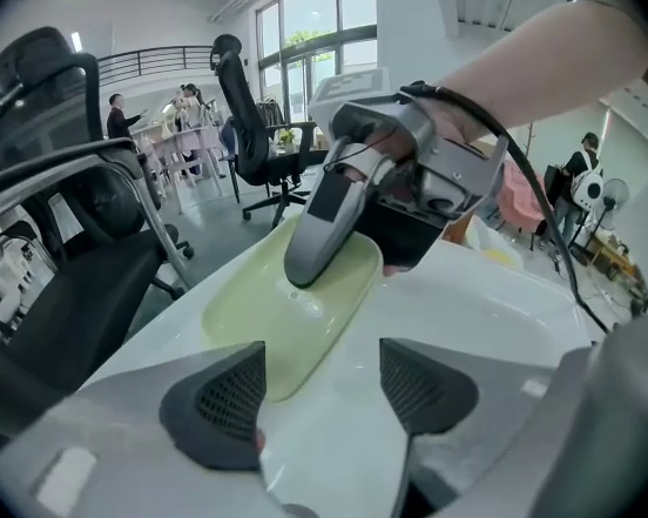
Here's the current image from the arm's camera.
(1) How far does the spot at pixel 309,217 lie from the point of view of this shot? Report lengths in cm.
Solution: 11.5cm from the camera.
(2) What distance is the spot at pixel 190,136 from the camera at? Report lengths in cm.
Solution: Roughly 119.7cm.
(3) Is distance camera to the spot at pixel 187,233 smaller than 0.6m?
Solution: No.
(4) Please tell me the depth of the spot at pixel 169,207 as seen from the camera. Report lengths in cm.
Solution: The depth is 153.4cm.
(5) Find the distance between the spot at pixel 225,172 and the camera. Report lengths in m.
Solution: 2.458m or so.
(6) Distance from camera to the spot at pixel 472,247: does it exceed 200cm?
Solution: No.
